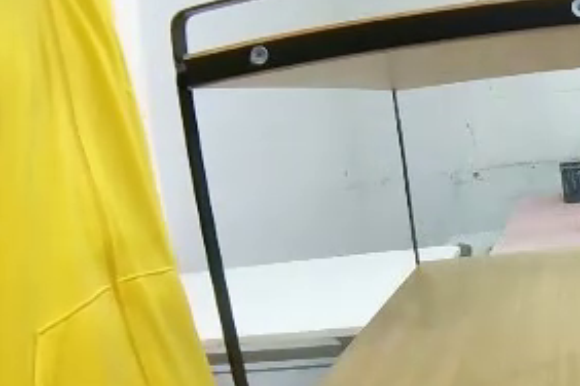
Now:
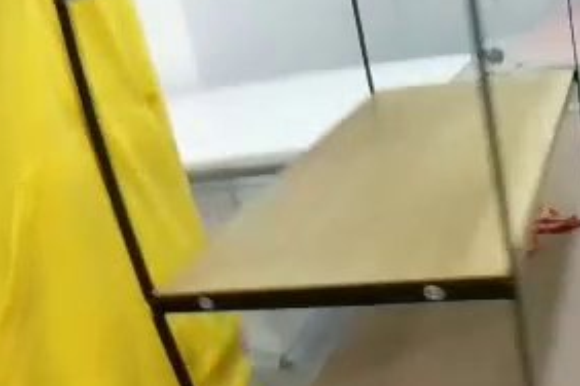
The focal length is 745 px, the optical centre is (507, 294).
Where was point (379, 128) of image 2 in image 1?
[445, 295]
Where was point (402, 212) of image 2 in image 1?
[532, 369]
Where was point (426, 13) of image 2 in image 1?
[385, 212]
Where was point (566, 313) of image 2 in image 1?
out of view
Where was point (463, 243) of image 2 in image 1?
out of view
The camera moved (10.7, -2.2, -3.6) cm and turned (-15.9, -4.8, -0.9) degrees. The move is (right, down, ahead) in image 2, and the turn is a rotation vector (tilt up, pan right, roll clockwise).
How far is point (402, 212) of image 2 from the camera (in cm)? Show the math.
Same point in image 1: (532, 369)
Lens distortion: small
Corrected for the turn = (532, 369) rotated by (15.9, 4.8, 0.9) degrees = (596, 161)
Parallax in x = 596 - 402 = 194 px
Pixels from centre = 596 - 507 = 89 px
Depth = (focal length * move right - pixels from centre * move ahead) / parallax = (745 * 10.7 - 89 * (-3.6)) / 194 = (7971.5 - (-320.4)) / 194 = 8291.9 / 194 = 42.7 cm
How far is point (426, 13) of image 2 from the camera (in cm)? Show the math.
Same point in image 1: (385, 212)
Lens distortion: too large to triangulate
Depth ≈ 347.2 cm
